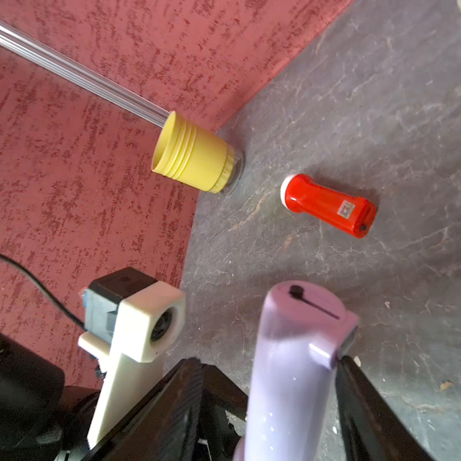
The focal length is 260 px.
Suppose the red flashlight is pushed on its left side, camera view. Does it slide toward the yellow cup?
No.
Seen from the camera, which direction should I sweep my arm to get from the red flashlight over to the yellow cup: left or right?
Left.
Suppose you list the objects from nearest to farthest relative to the camera. Is the red flashlight listed earlier than the yellow cup?
Yes.
At a constant speed, which of the yellow cup or the red flashlight would the camera reach later if heading straight for it?
The yellow cup.
